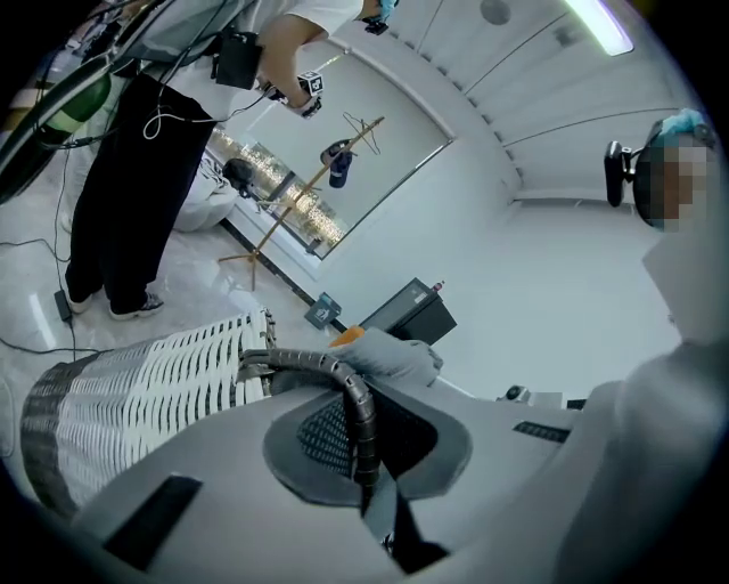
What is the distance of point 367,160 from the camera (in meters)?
1.521

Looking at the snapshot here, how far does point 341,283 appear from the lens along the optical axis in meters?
1.719

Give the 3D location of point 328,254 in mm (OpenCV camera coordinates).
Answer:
(-313, -368, 1652)

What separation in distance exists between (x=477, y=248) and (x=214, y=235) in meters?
2.651

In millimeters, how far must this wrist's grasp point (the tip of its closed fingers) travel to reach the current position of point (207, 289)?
1266

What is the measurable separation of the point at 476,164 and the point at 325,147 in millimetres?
1628

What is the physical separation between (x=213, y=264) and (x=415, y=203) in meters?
1.830

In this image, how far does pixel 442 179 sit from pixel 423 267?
0.933m

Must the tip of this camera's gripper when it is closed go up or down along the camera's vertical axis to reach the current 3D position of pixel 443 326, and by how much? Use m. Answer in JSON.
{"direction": "down", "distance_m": 0.213}

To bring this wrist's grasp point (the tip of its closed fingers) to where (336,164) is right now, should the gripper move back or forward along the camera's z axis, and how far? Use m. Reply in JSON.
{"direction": "forward", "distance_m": 0.951}

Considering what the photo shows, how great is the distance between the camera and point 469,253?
166.4cm

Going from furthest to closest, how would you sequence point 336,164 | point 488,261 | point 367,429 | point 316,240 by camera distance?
point 316,240 → point 488,261 → point 336,164 → point 367,429

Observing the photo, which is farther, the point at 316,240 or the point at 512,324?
the point at 316,240

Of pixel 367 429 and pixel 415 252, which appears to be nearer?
pixel 367 429

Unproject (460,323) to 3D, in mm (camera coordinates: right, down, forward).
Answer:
(788, 245, 1229)

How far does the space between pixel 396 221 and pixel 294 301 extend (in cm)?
126.5

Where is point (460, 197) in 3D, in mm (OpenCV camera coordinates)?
(1044, -984, 1513)

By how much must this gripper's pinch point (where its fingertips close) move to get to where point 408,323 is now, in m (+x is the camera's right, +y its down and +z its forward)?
(0.335, 0.170, 1.085)

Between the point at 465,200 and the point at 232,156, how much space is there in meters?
2.599

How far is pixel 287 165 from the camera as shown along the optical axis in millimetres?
1492

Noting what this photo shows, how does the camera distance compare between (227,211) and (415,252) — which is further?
(415,252)

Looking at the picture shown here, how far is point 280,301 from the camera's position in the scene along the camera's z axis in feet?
4.775

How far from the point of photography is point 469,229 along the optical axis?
5.247 ft

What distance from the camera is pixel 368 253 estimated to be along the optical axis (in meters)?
1.648

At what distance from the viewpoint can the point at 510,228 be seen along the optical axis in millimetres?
1413

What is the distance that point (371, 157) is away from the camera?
4.967 ft

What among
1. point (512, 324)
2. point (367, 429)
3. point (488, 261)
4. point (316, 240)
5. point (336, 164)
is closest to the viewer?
point (367, 429)
